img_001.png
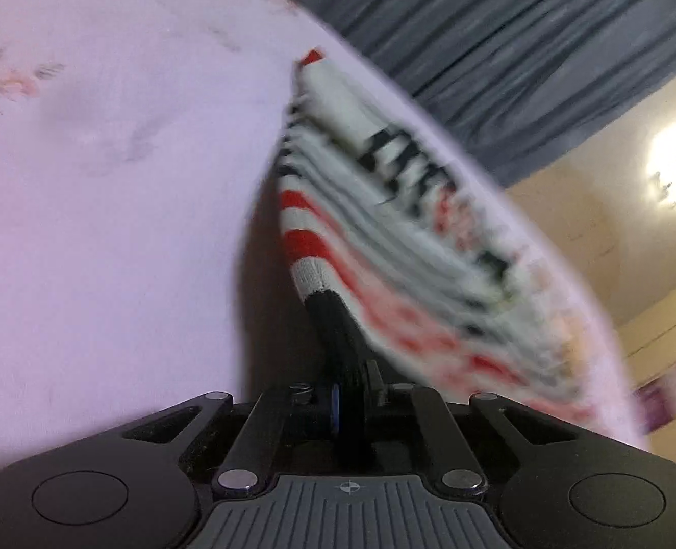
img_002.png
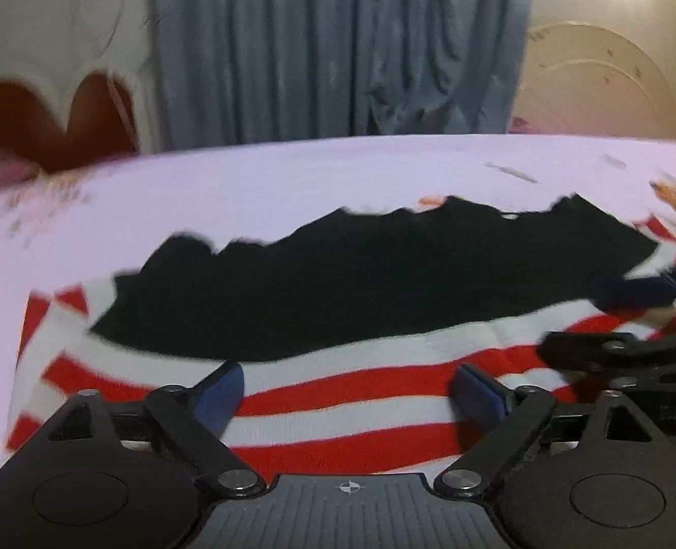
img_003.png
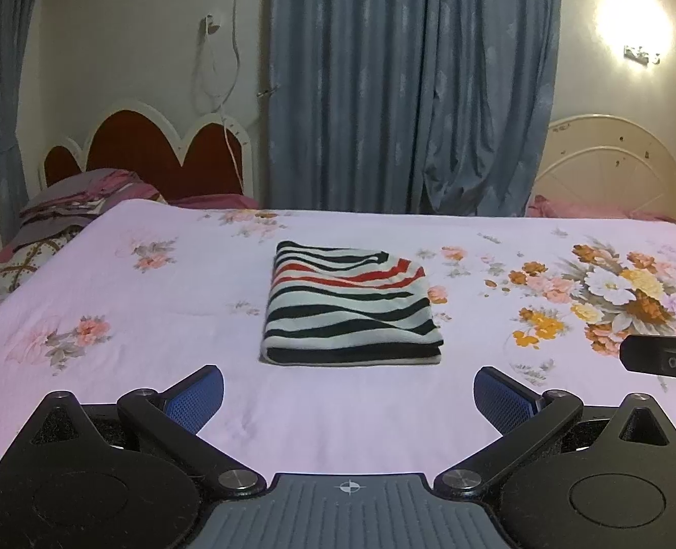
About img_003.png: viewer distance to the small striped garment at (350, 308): 0.50 metres
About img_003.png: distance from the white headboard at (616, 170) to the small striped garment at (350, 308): 2.32 metres
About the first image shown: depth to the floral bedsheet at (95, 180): 0.14 metres
